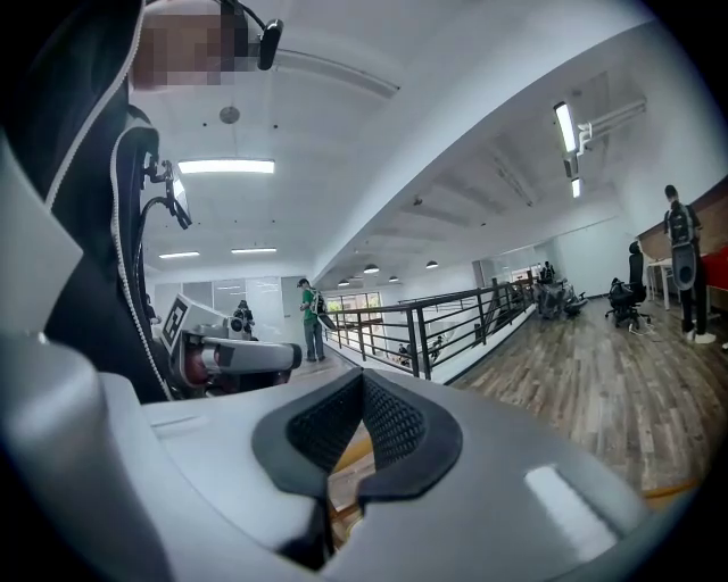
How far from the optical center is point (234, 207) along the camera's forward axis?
10.785 feet

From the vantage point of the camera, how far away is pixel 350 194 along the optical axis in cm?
291.0

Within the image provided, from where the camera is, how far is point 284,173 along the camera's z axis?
8.852 feet

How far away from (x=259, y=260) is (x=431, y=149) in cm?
545.1

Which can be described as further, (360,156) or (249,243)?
(249,243)

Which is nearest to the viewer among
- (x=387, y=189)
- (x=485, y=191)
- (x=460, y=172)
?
(x=387, y=189)

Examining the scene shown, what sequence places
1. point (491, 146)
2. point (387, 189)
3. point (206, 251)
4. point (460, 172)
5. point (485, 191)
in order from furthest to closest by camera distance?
point (206, 251)
point (485, 191)
point (460, 172)
point (491, 146)
point (387, 189)

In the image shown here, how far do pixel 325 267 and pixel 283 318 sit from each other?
91.93 inches

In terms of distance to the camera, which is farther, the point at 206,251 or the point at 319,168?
the point at 206,251

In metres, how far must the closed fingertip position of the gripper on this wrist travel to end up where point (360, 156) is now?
3.222

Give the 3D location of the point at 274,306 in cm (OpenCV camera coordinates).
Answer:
(-286.0, 74.4, 503.5)

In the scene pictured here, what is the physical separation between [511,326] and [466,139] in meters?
3.666

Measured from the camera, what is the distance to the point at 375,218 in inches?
85.26

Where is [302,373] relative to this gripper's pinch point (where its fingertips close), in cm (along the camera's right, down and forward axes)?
(-112.7, 158.4, 266.9)

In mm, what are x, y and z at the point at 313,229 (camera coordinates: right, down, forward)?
(-1580, -1659, 5004)

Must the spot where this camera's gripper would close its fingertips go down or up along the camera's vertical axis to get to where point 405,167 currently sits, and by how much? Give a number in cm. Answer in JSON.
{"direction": "up", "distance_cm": 124.1}

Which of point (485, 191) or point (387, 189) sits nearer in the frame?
point (387, 189)

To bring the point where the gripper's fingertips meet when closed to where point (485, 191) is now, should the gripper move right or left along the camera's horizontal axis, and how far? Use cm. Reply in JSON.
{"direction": "right", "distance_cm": 317.5}

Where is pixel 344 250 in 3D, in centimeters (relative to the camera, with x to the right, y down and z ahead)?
(-39.9, -62.4, 323.8)

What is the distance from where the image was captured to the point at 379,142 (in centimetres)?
197.3

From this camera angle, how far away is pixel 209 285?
4.250m

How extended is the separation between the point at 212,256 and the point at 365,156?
17.600ft

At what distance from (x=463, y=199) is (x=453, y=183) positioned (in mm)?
887

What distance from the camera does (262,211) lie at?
12.220ft

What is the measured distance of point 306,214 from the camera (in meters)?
4.163

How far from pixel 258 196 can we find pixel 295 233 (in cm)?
197.8

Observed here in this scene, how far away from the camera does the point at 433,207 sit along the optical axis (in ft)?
14.613
